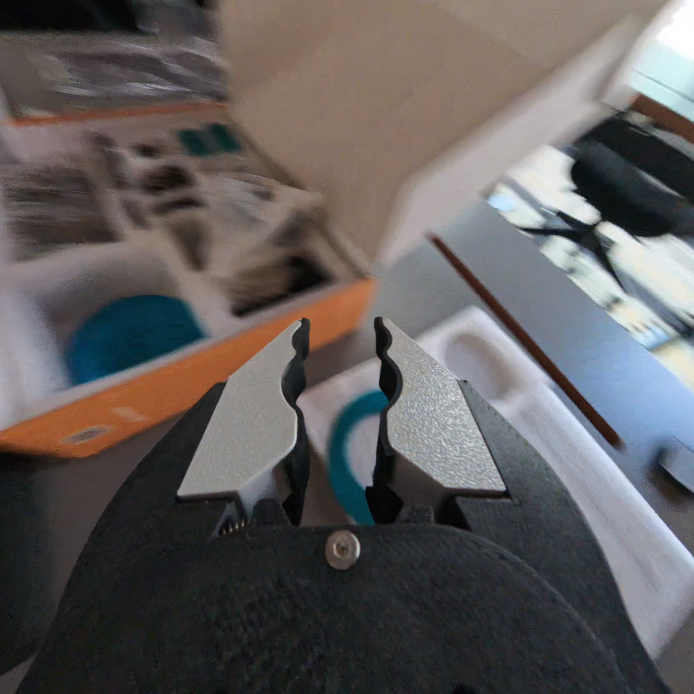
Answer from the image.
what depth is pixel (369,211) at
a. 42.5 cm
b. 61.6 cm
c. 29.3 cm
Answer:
c. 29.3 cm
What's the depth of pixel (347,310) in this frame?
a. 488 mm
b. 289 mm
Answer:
b. 289 mm
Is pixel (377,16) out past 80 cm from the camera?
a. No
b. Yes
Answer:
a. No
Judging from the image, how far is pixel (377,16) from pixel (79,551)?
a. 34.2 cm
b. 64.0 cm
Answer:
b. 64.0 cm
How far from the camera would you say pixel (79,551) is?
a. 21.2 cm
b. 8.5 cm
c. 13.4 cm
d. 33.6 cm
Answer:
a. 21.2 cm
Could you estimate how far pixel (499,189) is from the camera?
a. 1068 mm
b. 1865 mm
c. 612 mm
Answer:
b. 1865 mm
